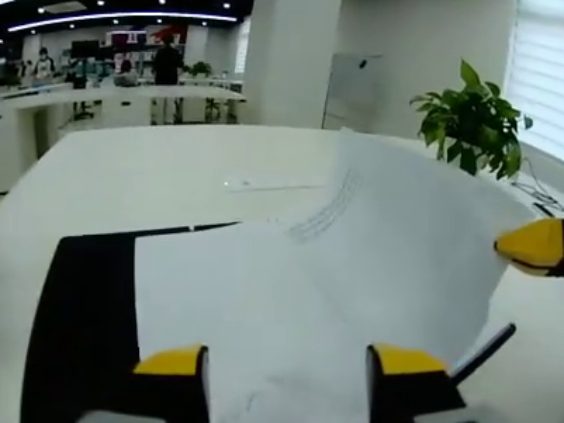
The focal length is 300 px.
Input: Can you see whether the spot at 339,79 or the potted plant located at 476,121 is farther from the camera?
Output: the spot at 339,79
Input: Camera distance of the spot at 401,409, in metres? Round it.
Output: approximately 0.06 m
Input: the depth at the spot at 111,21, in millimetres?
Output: approximately 5083 mm
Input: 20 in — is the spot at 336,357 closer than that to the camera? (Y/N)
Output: Y
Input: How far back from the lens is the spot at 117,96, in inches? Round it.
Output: approximately 73 in
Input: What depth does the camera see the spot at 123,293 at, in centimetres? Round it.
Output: approximately 25 cm
